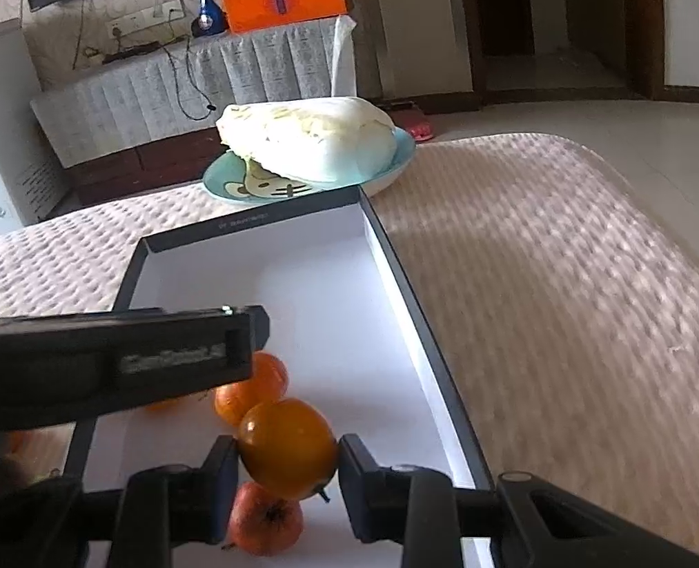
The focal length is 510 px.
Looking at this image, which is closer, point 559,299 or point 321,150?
point 559,299

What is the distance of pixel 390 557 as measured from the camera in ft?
0.61

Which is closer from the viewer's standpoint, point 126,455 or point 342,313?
point 126,455

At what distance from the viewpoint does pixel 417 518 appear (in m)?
0.07

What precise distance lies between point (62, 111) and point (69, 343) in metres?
1.97

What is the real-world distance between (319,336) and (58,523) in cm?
24.7

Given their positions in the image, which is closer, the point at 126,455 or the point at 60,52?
the point at 126,455

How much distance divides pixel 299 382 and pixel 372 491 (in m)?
0.19

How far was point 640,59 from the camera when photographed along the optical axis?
2104 millimetres

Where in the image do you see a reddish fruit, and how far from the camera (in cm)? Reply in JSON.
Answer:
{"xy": [267, 519], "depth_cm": 17.8}

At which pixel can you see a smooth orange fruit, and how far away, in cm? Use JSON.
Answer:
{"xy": [288, 446], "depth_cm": 12.6}

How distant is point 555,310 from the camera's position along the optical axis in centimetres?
29.8

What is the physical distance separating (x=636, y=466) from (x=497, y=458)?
69 millimetres

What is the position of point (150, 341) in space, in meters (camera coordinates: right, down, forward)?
(-0.047, 0.013, 0.116)

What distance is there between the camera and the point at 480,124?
202.9 centimetres

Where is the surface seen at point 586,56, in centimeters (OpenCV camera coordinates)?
(153.9, -145.4, 278.8)

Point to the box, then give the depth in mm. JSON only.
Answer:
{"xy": [415, 326], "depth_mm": 256}

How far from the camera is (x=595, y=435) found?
0.719 feet

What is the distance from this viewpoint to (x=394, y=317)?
0.31 m

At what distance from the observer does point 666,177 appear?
1522mm
